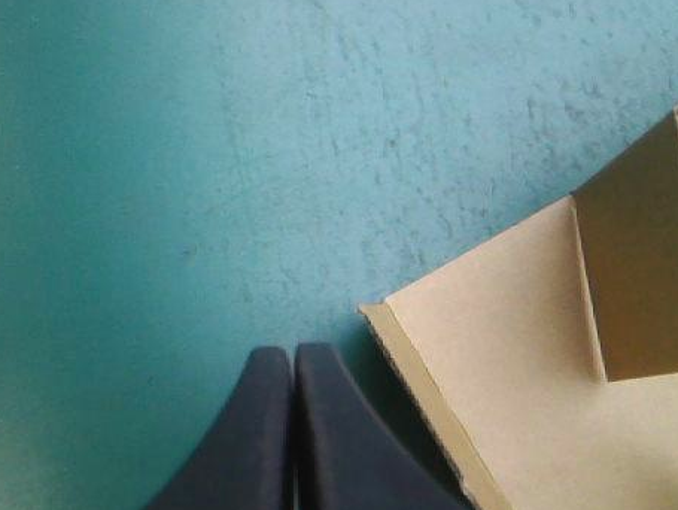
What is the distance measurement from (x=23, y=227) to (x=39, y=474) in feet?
0.358

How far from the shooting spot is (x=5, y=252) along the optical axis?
330mm

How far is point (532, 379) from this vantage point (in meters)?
0.342

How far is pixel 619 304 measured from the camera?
325 millimetres

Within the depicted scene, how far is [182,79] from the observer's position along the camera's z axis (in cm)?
35.6

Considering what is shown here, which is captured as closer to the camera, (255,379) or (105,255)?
(255,379)

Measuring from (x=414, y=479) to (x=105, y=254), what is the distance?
0.280 m

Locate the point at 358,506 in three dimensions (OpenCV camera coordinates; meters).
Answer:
(0.002, 0.025, 0.075)

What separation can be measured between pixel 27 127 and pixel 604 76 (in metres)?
0.286

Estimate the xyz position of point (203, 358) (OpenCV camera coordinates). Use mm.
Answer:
(-61, 46, 330)

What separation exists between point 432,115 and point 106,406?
0.205 meters

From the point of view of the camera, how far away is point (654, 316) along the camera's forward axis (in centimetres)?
29.8

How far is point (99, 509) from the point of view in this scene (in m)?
0.313

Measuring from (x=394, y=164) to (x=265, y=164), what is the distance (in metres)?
0.062

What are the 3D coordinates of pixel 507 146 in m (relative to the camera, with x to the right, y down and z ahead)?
(0.082, -0.053, 0.365)

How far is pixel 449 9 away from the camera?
1.242 feet

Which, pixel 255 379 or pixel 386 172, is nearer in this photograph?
pixel 255 379

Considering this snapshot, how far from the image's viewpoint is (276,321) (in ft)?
1.103

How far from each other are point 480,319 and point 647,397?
0.079 metres

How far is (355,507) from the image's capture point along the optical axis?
75 mm
